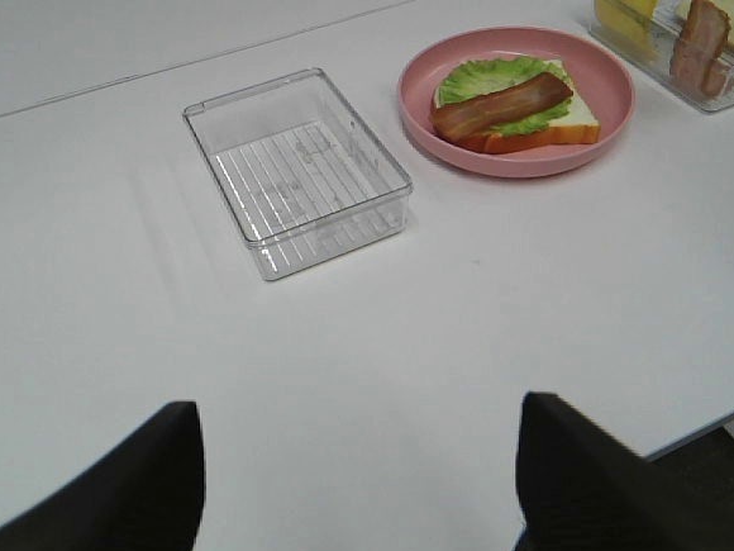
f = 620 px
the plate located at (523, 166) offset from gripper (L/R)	right: 14.2 cm
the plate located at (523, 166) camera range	51.1 cm
